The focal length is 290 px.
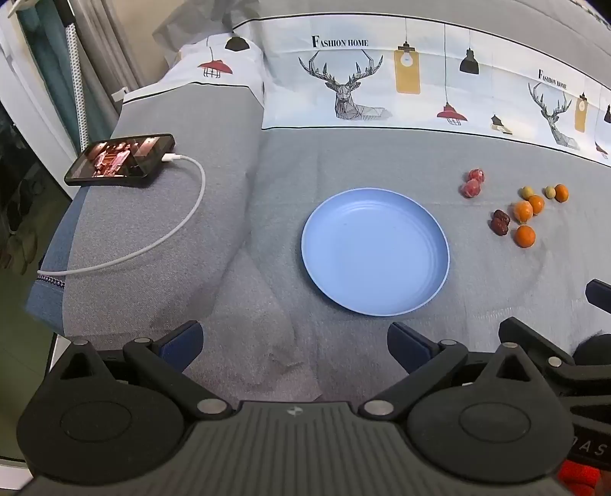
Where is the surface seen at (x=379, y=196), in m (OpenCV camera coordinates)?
(0.119, -0.086, 0.399)

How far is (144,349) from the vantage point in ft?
0.277

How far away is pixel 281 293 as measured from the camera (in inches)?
13.77

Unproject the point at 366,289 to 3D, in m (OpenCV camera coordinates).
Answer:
(0.083, 0.042, 0.341)

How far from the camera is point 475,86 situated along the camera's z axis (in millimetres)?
496

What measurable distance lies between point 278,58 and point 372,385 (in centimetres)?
64.0

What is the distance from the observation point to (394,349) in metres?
0.128

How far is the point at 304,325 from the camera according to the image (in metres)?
0.326

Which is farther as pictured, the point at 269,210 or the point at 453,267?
the point at 269,210

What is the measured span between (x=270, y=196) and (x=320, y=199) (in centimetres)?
7.8

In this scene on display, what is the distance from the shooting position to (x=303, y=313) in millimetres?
334

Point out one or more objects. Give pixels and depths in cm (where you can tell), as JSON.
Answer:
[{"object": "printed white cloth band", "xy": [382, 76]}, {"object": "phone", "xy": [120, 159], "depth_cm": 27.1}, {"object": "empty light-blue plate", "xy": [376, 251], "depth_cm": 36.8}, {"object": "white cable", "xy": [185, 219]}]

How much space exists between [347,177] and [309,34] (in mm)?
355

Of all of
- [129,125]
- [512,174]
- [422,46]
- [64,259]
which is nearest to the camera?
[64,259]

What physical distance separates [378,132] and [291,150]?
17.8cm

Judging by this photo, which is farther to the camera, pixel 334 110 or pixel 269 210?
pixel 334 110

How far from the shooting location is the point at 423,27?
1.420ft

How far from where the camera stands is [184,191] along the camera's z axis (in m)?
0.274
